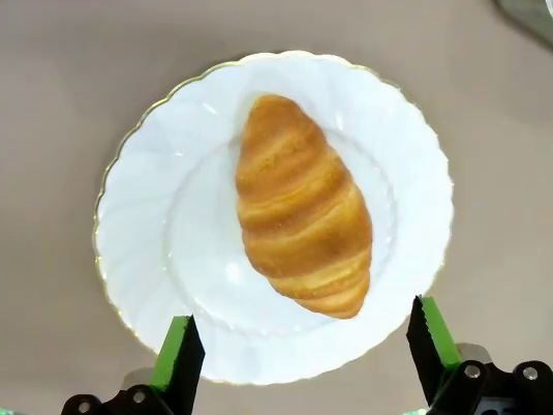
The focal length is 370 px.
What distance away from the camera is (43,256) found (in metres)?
0.199

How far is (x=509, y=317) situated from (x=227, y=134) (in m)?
0.339

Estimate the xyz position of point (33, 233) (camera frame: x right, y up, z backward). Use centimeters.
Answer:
(-14.6, -1.5, -19.2)

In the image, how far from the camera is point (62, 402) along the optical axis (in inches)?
9.85

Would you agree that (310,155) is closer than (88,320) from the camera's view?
Yes

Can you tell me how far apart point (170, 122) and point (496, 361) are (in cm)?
42.5

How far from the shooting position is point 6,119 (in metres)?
0.164

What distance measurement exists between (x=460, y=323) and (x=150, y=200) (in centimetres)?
28.7

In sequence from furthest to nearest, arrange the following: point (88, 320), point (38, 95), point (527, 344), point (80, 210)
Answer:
1. point (527, 344)
2. point (88, 320)
3. point (80, 210)
4. point (38, 95)

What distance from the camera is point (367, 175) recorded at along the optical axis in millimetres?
215

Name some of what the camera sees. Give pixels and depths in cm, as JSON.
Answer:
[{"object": "plate", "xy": [149, 238], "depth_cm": 20.1}, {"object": "matte brown worktop", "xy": [24, 61], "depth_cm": 15.5}, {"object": "bread", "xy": [302, 207], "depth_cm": 17.4}]

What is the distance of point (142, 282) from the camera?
20.9 cm

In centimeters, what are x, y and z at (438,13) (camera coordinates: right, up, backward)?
(9.9, 11.8, -19.4)

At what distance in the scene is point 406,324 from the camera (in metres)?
0.289

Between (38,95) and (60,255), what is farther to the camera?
(60,255)

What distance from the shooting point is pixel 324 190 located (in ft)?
0.576

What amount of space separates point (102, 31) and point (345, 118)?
0.136m

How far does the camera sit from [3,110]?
16.2 cm
